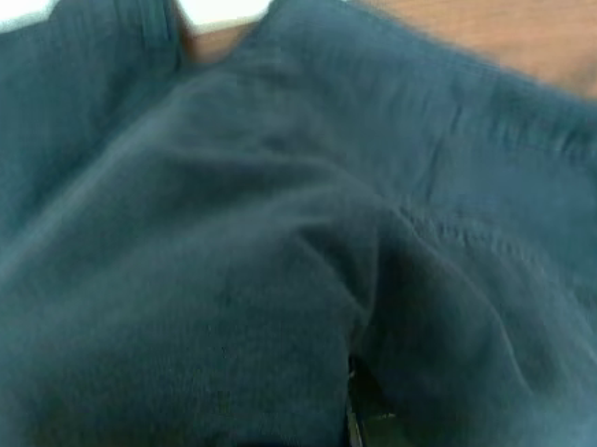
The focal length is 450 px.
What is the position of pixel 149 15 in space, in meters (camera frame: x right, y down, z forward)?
(-0.076, -0.107, 0.233)

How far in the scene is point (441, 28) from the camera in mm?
246

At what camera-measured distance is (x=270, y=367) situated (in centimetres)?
9.5

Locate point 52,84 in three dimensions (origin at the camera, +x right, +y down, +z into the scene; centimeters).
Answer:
(-12.2, -6.9, 22.8)

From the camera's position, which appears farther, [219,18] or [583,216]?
[219,18]

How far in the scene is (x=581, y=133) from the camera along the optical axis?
204mm

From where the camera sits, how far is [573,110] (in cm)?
20.6

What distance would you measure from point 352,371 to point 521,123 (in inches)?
6.77

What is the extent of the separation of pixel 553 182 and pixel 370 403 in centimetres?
17.4

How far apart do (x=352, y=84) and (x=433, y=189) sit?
0.213ft

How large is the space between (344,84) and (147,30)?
0.106 m

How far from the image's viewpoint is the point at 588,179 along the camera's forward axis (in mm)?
199

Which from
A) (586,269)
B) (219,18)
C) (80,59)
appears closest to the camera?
(586,269)

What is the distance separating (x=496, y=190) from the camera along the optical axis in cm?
19.9

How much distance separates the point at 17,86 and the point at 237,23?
11.8 centimetres

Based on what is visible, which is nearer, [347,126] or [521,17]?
[347,126]

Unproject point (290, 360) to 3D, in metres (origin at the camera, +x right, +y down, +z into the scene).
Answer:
(-0.001, 0.029, 0.096)

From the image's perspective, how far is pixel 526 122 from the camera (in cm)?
20.7

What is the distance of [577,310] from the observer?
18.0cm

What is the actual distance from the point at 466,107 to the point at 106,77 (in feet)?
0.589

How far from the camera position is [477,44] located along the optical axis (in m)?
0.239

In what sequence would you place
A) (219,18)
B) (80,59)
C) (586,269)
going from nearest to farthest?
(586,269) < (80,59) < (219,18)

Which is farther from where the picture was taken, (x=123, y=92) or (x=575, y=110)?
(x=123, y=92)
